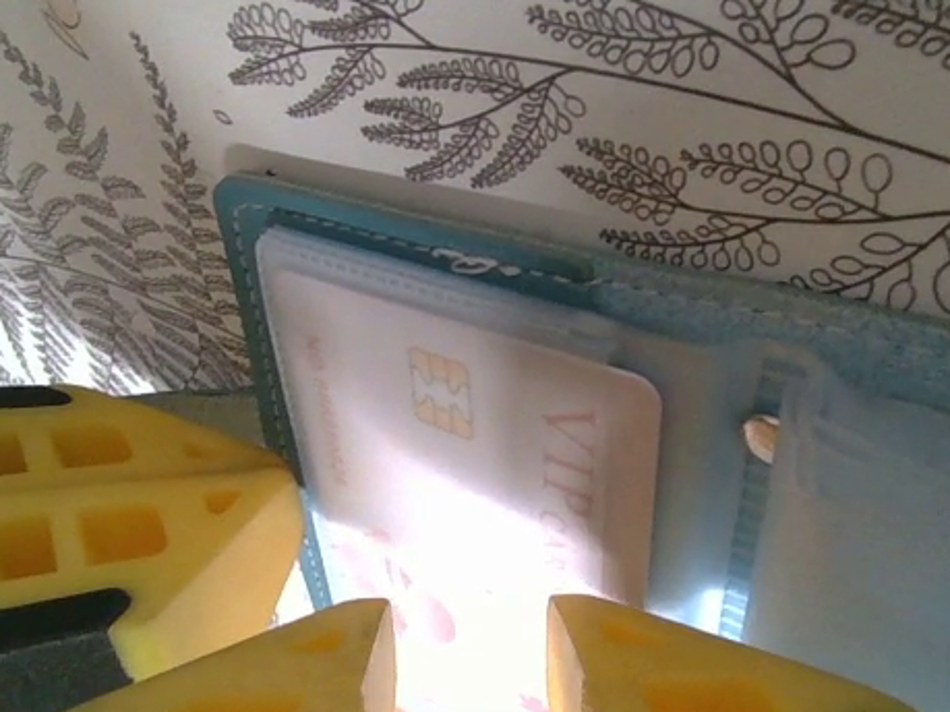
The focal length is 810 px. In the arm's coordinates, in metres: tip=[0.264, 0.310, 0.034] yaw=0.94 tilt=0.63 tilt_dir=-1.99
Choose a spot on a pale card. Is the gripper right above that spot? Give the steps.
Pale card: pixel (487, 452)
Spot straight below the gripper: (537, 550)
Gap right in the image ≈ -0.008 m
Gap up in the image ≈ 0.013 m
Image right, in the arm's axes = (cos(yaw), sin(yaw)) = (cos(0.94), sin(0.94)) = (0.590, 0.808)
Image up, in the arm's axes = (-sin(yaw), cos(yaw)) = (-0.808, 0.590)
Move = gap right × image right + gap up × image up = -0.008 × (0.590, 0.808) + 0.013 × (-0.808, 0.590) = (-0.015, 0.001) m
Goal = tip + move = (0.264, 0.310) + (-0.015, 0.001) = (0.249, 0.311) m
Distance to move = √((-0.015)² + 0.001²) = 0.015 m
Lined up (within 0.02 m)? 0.015 < 0.02, so yes
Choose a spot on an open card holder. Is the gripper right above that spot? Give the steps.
Open card holder: pixel (239, 272)
Spot straight below the gripper: (537, 550)
Gap right in the image ≈ -0.053 m
Gap up in the image ≈ 0.023 m
Image right, in the arm's axes = (cos(yaw), sin(yaw)) = (cos(0.94), sin(0.94)) = (0.590, 0.808)
Image up, in the arm's axes = (-sin(yaw), cos(yaw)) = (-0.808, 0.590)
Move = gap right × image right + gap up × image up = -0.053 × (0.590, 0.808) + 0.023 × (-0.808, 0.590) = (-0.050, -0.029) m
Goal = tip + move = (0.264, 0.310) + (-0.050, -0.029) = (0.214, 0.281) m
Distance to move = √((-0.050)² + (-0.029)²) = 0.058 m
Lined up (within 0.02 m)? 0.058 ≥ 0.02, so no
